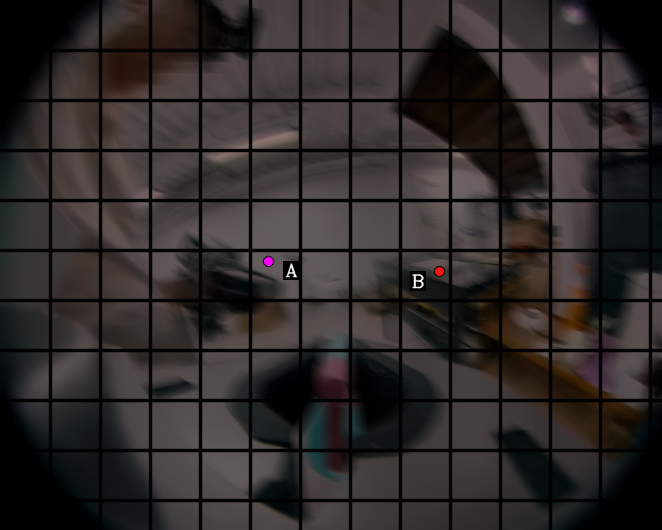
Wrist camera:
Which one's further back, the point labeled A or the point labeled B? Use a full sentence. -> Of the point labeled A and the point labeled B, the one with the larger depth is the point labeled A.
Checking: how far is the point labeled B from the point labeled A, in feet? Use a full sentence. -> A string stretched from the point labeled B to the point labeled A would measure 9.6 ft.
